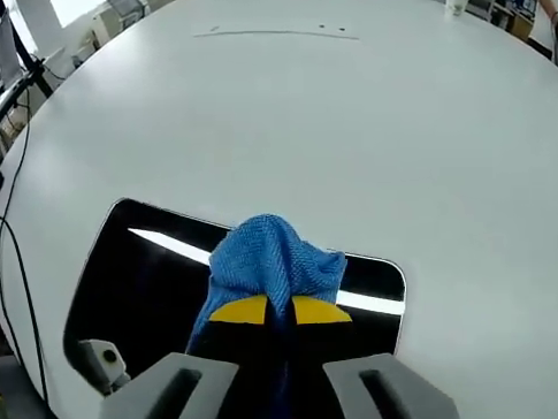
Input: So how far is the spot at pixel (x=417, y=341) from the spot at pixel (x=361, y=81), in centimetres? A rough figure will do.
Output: approx. 26 centimetres
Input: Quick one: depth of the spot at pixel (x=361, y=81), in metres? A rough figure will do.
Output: approx. 0.24 metres
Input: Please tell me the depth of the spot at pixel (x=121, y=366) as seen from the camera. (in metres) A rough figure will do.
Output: approx. 0.11 metres
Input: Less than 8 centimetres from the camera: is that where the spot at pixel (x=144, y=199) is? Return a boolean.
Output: false
